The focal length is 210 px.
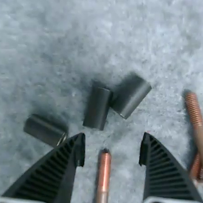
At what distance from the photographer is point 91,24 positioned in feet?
0.618

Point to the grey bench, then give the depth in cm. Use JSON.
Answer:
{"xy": [5, 42], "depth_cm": 19.4}

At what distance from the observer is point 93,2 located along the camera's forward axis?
0.628ft

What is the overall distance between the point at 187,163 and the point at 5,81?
172 mm

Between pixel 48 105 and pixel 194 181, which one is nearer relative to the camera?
pixel 194 181

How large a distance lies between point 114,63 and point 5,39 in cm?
10.6

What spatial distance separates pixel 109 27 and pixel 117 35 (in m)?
0.011

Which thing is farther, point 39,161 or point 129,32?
point 129,32

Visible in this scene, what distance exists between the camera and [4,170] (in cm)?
18.1

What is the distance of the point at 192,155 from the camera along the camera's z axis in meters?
0.165

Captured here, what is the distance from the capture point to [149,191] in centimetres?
8.3

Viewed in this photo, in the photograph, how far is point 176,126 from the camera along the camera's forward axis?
0.555ft

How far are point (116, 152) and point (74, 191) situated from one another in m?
0.048

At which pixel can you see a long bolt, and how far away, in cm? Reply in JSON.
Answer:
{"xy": [199, 138], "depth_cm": 15.7}

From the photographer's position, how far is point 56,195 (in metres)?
0.081

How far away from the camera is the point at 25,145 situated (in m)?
0.181

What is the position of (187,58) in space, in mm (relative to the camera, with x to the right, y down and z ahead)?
(73, -36, 176)

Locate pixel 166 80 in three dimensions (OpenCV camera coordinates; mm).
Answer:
(55, -18, 175)
